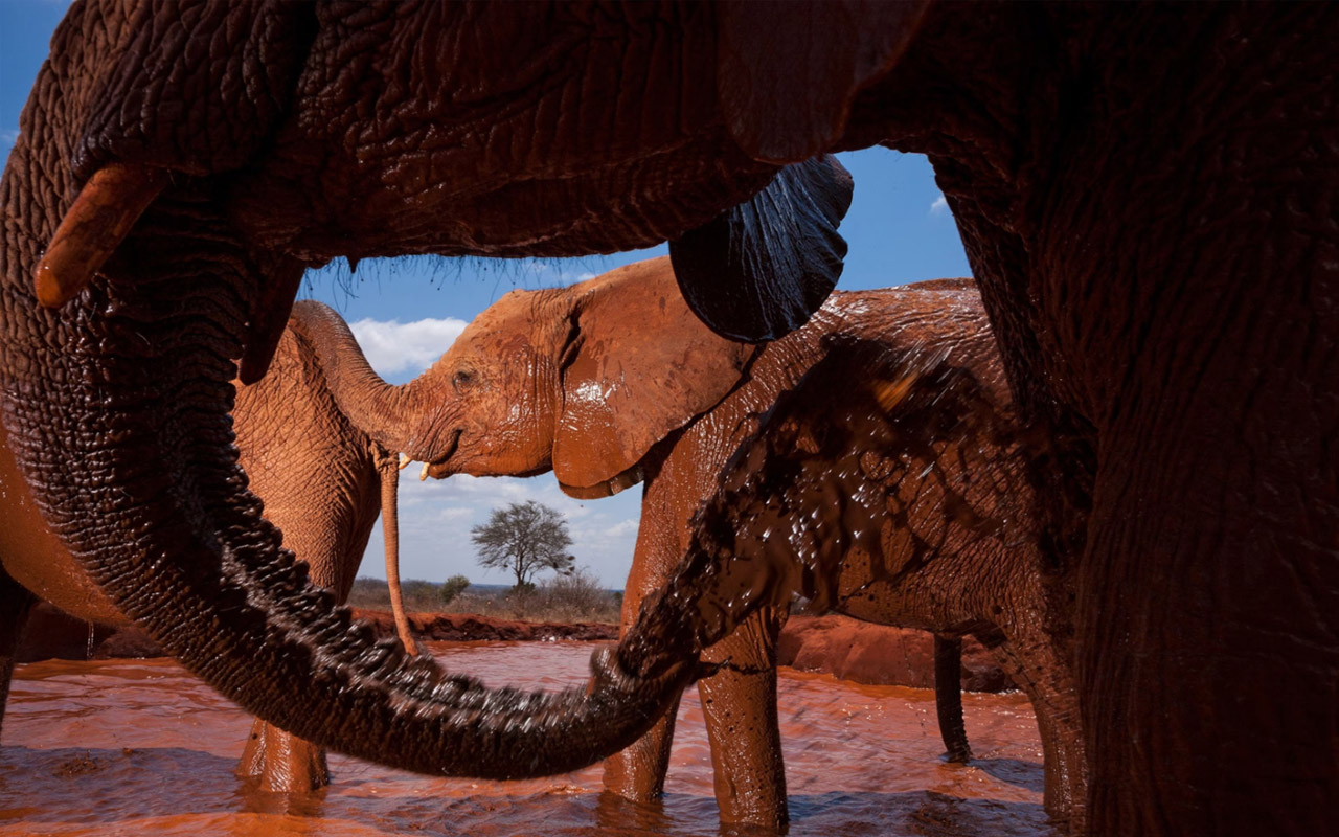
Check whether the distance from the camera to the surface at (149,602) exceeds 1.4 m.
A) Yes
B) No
A
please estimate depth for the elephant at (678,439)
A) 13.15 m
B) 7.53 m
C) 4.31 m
C
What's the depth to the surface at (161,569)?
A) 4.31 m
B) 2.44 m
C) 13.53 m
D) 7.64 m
B
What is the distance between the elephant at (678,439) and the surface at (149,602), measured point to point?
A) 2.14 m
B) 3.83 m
A
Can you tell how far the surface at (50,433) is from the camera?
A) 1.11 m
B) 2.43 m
B
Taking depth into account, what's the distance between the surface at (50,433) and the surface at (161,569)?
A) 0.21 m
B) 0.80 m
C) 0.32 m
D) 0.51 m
C
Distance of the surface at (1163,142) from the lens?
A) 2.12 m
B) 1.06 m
A
